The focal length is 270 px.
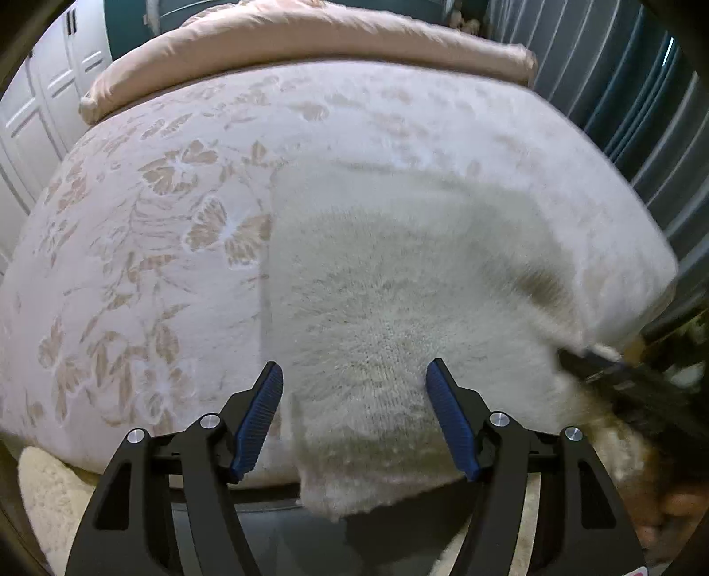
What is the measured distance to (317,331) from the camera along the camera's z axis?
15.2 centimetres

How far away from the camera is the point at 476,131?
39.9 centimetres

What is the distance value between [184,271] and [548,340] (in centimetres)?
30.9

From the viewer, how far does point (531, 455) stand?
0.060 m

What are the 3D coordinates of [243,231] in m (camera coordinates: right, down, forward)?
(-0.109, -0.064, 0.245)

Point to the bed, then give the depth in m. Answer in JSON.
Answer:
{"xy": [133, 266], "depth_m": 0.214}

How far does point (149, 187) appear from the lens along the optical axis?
271 millimetres

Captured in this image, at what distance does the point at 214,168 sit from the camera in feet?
0.952

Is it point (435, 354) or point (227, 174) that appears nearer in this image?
point (435, 354)

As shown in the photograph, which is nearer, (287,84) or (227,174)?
(227,174)

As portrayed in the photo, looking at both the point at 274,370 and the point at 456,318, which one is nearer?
the point at 274,370

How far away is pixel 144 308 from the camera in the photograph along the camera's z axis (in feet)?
0.642

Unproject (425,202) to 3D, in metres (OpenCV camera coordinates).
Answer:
(0.049, -0.066, 0.179)

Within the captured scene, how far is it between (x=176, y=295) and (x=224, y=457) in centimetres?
19.6

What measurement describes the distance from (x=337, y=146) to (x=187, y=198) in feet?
0.661

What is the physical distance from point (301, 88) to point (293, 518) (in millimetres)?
657

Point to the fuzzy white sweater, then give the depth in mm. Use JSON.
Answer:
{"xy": [381, 301], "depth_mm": 156}

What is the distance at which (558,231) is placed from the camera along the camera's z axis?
291 millimetres

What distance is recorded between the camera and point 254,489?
16.2 centimetres
